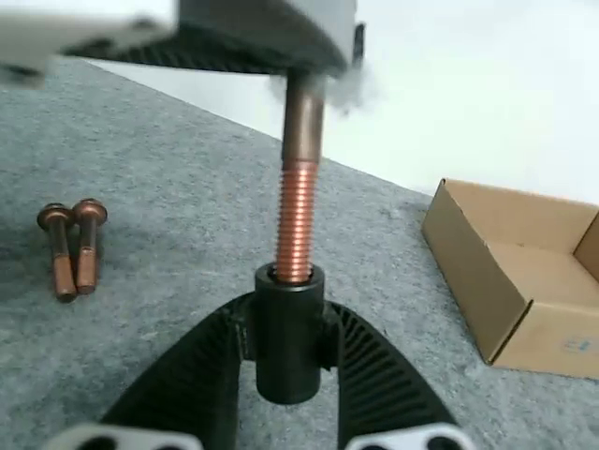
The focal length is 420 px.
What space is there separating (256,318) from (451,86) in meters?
0.362

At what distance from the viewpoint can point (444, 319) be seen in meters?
0.272

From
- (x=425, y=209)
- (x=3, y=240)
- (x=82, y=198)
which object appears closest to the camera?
(x=3, y=240)

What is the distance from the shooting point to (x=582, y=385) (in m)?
0.251

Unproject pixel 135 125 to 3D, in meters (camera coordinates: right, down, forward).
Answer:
(-0.169, -0.096, 0.406)

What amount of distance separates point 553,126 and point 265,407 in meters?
0.349

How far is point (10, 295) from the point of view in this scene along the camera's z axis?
0.209 metres

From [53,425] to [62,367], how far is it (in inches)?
1.09

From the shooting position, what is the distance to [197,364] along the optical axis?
9.3cm

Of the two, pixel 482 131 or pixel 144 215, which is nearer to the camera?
pixel 144 215

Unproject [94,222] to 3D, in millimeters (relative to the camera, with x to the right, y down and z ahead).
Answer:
(-131, -2, 257)

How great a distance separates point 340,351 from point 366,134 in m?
0.381

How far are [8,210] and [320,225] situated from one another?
207 millimetres

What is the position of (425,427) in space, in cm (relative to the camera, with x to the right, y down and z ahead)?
(2.1, 3.7, 7.8)

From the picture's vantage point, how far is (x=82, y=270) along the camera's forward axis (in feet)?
0.741

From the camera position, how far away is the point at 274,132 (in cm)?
47.1

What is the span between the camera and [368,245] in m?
0.324

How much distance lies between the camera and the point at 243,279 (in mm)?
257

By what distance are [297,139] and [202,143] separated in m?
0.317

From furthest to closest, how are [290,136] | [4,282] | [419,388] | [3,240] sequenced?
1. [3,240]
2. [4,282]
3. [290,136]
4. [419,388]

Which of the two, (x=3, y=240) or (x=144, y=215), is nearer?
(x=3, y=240)

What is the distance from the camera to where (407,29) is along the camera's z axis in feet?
1.312

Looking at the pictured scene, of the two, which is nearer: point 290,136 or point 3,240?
point 290,136
